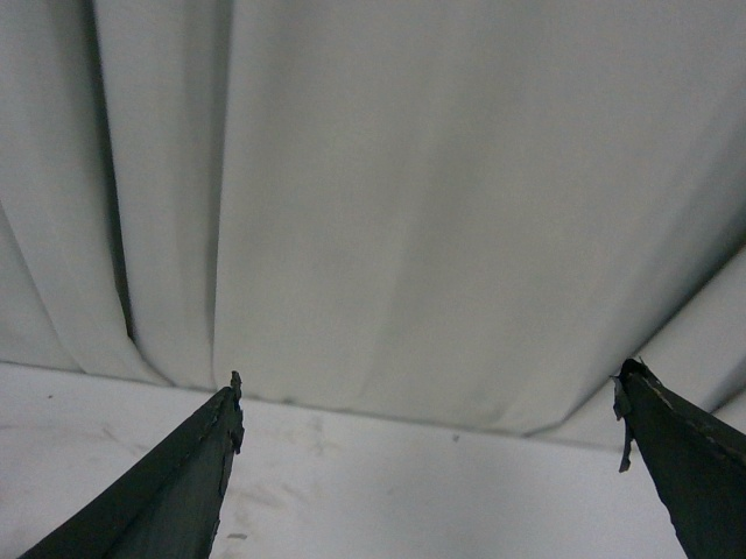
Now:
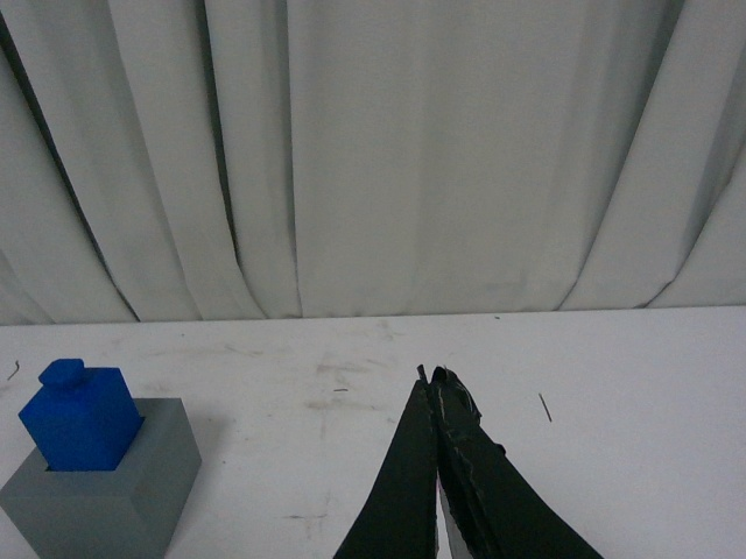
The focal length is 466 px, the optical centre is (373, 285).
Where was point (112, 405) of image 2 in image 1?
out of view
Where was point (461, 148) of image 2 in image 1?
[461, 271]
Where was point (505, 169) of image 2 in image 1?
[512, 304]
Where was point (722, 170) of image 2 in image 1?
out of view
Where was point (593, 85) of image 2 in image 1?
[662, 234]
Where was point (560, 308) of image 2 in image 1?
[531, 435]
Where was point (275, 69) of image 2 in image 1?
[205, 117]
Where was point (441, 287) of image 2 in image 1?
[396, 399]
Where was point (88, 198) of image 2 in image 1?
out of view
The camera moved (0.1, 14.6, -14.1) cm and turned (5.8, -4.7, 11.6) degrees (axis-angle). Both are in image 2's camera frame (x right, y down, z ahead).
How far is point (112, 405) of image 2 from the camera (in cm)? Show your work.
Match in image 1: out of view, so can't triangulate
Depth by eye: about 32.0 cm
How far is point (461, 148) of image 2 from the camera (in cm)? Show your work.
Match in image 1: (461, 271)
Lens distortion: small
Without the rotation = (461, 271) rotated by (-5.8, 4.7, -11.6) degrees = (501, 296)
Shift in y = 296 - 148 = 148 px
Pixels from centre = 296 - 285 = 11 px
Depth = (focal length * move down - pixels from centre * move ahead) / shift = (466 * 14.6 - 11 * (-14.1)) / 148 = (6803.6 - (-155.1)) / 148 = 6958.7 / 148 = 47.0 cm
